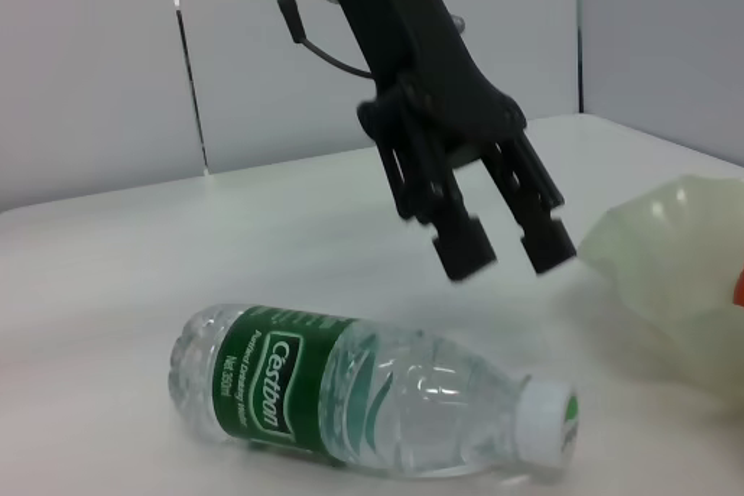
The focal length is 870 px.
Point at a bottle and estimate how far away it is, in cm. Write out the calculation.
Position in the image: (357, 391)
Edge pixels: (170, 357), (575, 436)
Size in the image = √((575 - 170)² + (436 - 357)²) = 413 px
Physical size ≈ 18.1 cm
Depth = focal length × physical size / size in the image = 870 × 18.1 / 413 = 38.1 cm
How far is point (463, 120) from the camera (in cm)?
37.5
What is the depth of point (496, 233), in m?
0.629
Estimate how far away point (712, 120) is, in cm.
74.4
